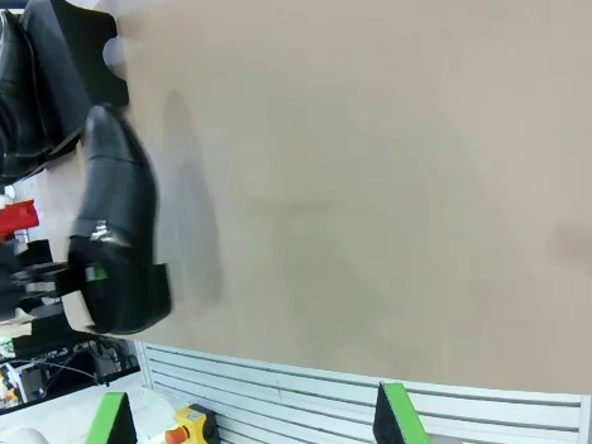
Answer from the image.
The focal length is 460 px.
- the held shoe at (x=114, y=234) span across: 9.5 centimetres
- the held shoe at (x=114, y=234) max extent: 27.0 centimetres
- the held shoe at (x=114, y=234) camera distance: 48.4 centimetres
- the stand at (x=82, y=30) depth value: 59.2 centimetres
